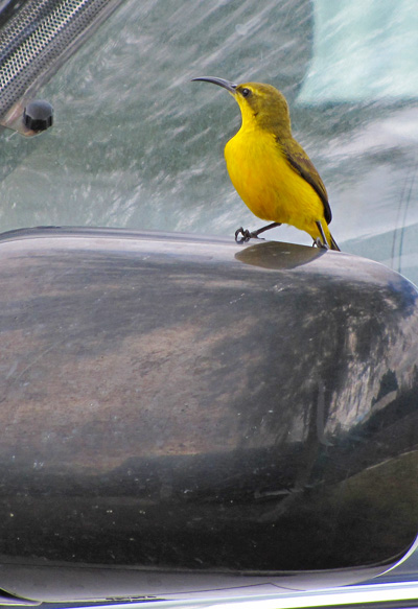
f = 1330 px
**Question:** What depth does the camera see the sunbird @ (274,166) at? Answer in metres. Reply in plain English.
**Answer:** From the lens, the sunbird @ (274,166) is about 0.518 metres away.

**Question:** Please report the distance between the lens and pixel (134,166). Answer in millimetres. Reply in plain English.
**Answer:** Seen from the camera, pixel (134,166) lies at a depth of 494 millimetres.

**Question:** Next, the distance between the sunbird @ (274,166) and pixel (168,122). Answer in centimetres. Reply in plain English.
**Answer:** A string stretched from the sunbird @ (274,166) to pixel (168,122) would measure 4.6 centimetres.

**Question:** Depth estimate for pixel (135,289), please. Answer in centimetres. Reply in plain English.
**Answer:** Measured from the camera, pixel (135,289) is 34.7 centimetres away.

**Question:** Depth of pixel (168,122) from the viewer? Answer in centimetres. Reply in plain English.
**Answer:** Pixel (168,122) is at a depth of 50.1 centimetres.

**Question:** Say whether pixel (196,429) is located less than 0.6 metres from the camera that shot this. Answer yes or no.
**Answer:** yes

